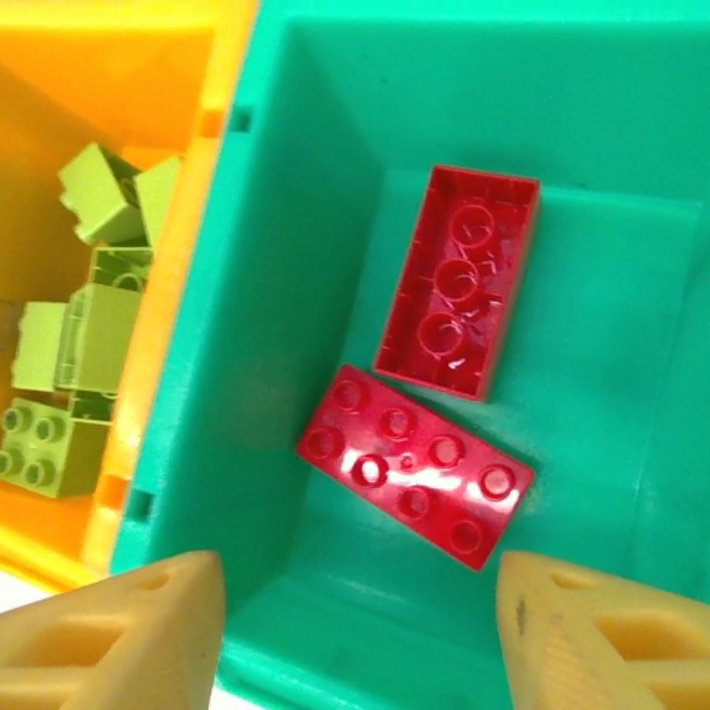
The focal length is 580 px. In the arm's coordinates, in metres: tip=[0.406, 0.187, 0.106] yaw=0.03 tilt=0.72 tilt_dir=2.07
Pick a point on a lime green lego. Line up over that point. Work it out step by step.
Lime green lego: at (49, 454)
Spot straight below the gripper: (454, 532)
Gap right in the image ≈ -0.147 m
Gap up in the image ≈ 0.022 m
Image right, in the arm's axes = (cos(yaw), sin(yaw)) = (cos(0.03), sin(0.03)) = (1.000, 0.030)
Image up, in the arm's axes = (-sin(yaw), cos(yaw)) = (-0.030, 1.000)
Move = gap right × image right + gap up × image up = -0.147 × (1.000, 0.030) + 0.022 × (-0.030, 1.000) = (-0.148, 0.018) m
New position = tip + move = (0.406, 0.187) + (-0.148, 0.018) = (0.258, 0.205) m
Distance to move = √((-0.148)² + 0.018²) = 0.149 m
Lined up before moving (within 0.02 m)? 0.149 ≥ 0.02, so no
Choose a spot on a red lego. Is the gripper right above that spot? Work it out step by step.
Red lego: at (453, 488)
Spot straight below the gripper: (454, 532)
Gap right in the image ≈ 0.000 m
Gap up in the image ≈ 0.012 m
Image right, in the arm's axes = (cos(yaw), sin(yaw)) = (cos(0.03), sin(0.03)) = (1.000, 0.030)
Image up, in the arm's axes = (-sin(yaw), cos(yaw)) = (-0.030, 1.000)
Move = gap right × image right + gap up × image up = 0.000 × (1.000, 0.030) + 0.012 × (-0.030, 1.000) = (0.000, 0.012) m
New position = tip + move = (0.406, 0.187) + (0.000, 0.012) = (0.406, 0.199) m
Distance to move = √(0.000² + 0.012²) = 0.012 m
Lined up (within 0.02 m)? 0.012 < 0.02, so yes
